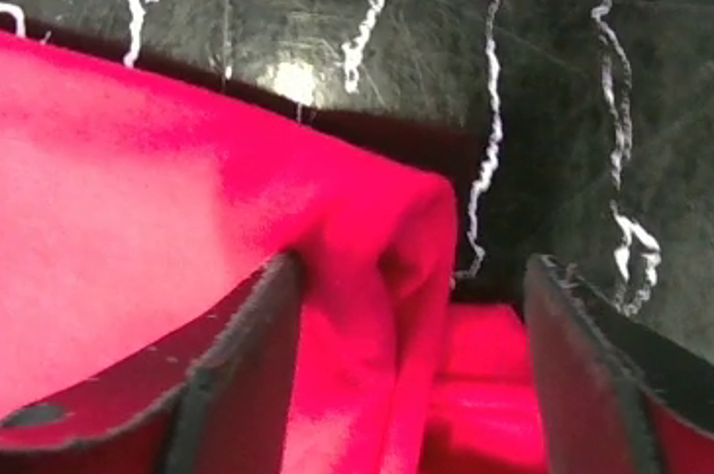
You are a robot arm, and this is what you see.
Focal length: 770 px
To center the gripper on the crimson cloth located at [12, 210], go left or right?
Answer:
Left.
